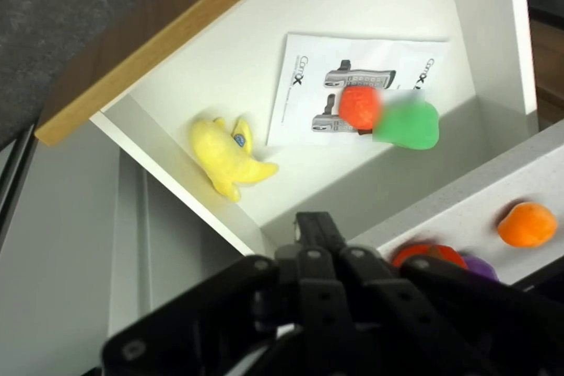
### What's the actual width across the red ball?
~5.4 centimetres

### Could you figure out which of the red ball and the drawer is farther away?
the drawer

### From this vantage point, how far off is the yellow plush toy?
~47.7 centimetres

